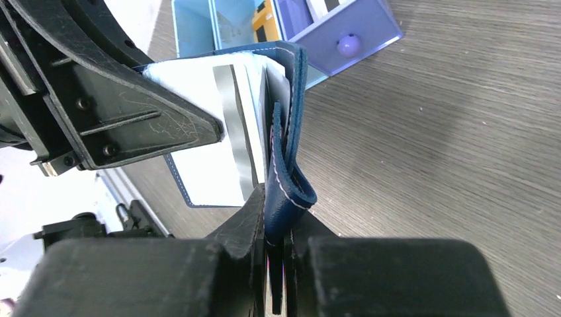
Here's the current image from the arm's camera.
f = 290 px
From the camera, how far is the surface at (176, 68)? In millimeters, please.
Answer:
152 mm
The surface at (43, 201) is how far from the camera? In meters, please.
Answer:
0.618 m
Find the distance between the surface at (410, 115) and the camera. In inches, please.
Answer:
9.2 in
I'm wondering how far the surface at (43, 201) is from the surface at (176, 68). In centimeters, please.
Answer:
67.3 cm
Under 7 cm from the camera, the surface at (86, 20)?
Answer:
no
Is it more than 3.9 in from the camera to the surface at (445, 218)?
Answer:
yes
